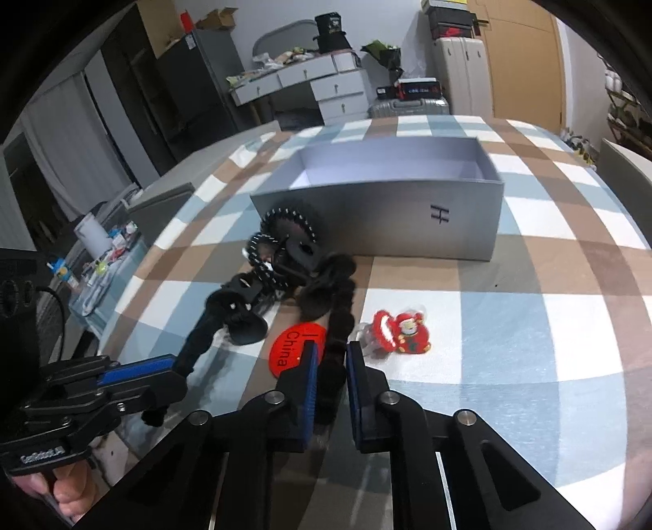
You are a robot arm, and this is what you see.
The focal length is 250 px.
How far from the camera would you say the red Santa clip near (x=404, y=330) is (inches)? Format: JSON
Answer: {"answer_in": 4.9}
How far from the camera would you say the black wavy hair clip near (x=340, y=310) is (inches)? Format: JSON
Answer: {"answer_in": 5.5}
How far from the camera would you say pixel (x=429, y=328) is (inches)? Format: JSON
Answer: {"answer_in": 5.6}
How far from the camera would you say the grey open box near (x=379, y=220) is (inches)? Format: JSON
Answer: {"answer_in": 6.5}
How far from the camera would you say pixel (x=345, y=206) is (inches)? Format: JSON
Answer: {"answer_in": 6.5}
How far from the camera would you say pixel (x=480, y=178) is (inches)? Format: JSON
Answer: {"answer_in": 6.7}
